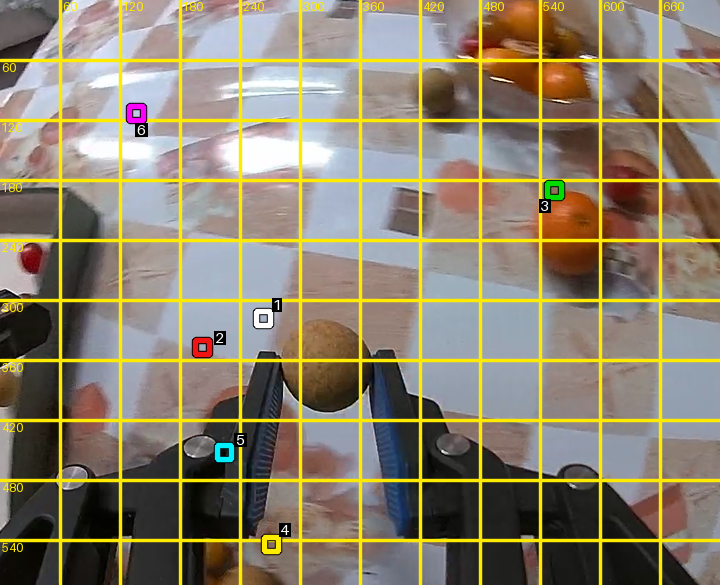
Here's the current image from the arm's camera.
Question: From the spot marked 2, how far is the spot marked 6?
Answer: 18.8cm

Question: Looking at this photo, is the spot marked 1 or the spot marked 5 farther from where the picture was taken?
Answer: The spot marked 1

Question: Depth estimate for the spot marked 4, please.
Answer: 17.9cm

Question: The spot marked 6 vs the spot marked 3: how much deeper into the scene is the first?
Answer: 5.6cm

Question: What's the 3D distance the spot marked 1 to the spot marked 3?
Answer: 16.7cm

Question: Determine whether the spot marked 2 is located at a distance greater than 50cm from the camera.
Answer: Nope

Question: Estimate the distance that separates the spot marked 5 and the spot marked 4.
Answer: 13.9cm

